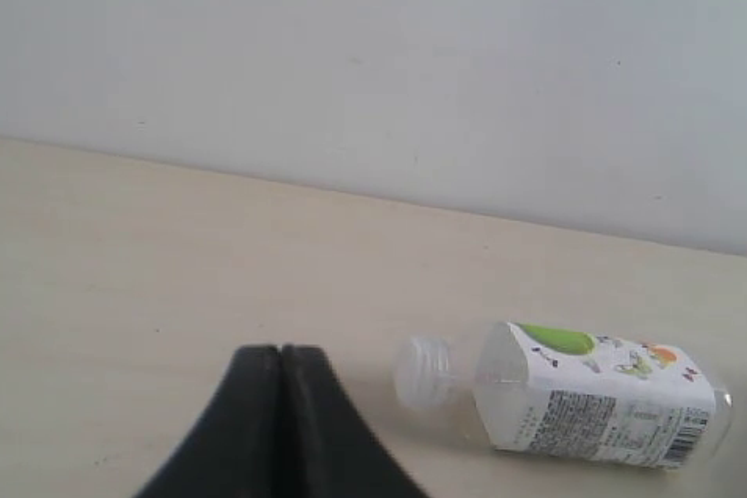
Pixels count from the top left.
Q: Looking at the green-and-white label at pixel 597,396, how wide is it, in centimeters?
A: 6.9
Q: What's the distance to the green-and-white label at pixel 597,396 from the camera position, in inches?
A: 16.3
